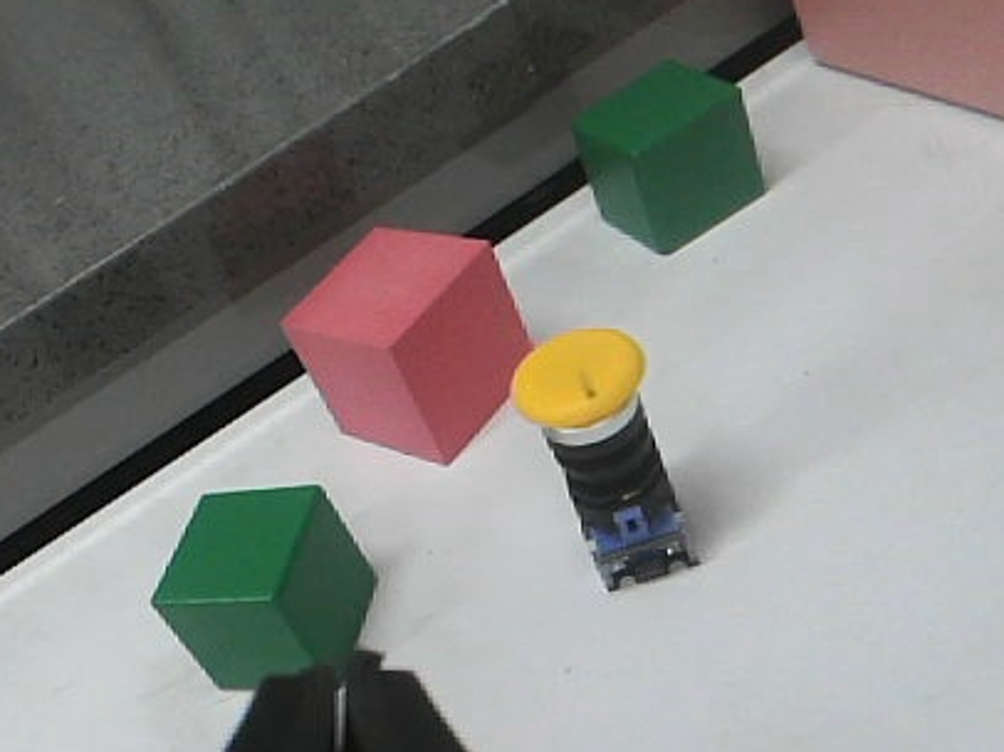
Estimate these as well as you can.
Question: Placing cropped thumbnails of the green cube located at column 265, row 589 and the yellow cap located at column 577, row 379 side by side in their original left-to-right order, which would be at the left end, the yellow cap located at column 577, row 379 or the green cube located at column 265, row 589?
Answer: The green cube

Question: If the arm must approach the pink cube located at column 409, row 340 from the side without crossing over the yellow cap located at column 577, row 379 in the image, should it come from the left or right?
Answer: Left

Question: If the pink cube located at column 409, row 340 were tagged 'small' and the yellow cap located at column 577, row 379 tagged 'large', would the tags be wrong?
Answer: Yes

